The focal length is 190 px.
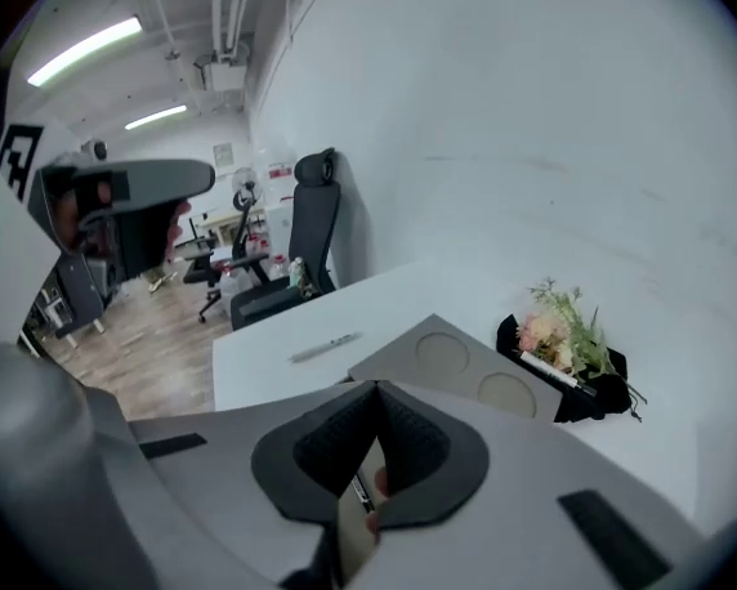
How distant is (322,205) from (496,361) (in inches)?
34.88

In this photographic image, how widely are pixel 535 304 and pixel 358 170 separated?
772 mm

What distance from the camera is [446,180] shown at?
0.435 meters

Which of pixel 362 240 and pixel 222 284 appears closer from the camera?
pixel 362 240

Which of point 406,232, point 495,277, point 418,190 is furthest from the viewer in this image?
point 406,232

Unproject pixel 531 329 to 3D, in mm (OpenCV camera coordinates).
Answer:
(265, 59, 258)

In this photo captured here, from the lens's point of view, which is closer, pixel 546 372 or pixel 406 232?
pixel 546 372

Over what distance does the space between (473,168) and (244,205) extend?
1.790 meters

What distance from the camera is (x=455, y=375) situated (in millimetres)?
239

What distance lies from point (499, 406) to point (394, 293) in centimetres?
34.2

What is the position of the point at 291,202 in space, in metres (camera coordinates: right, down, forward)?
(-0.627, -0.739, 1.425)

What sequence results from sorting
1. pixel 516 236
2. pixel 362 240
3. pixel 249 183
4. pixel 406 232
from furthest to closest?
pixel 249 183, pixel 362 240, pixel 406 232, pixel 516 236

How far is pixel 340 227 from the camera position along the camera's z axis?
1.030 metres

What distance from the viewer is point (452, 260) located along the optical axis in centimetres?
51.7

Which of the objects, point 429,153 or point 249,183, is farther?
point 249,183

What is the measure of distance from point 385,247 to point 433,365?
1.905 ft

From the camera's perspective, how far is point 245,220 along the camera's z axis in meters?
1.393

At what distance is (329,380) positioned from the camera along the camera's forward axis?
295 millimetres

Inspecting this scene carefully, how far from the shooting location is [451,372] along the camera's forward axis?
0.243 meters

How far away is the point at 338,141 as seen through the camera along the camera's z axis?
75.6cm

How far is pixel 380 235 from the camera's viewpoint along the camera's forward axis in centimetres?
76.2

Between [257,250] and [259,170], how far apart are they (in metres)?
0.783

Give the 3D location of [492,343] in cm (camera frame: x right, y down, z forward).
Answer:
(24.6, 9.9, 34.1)
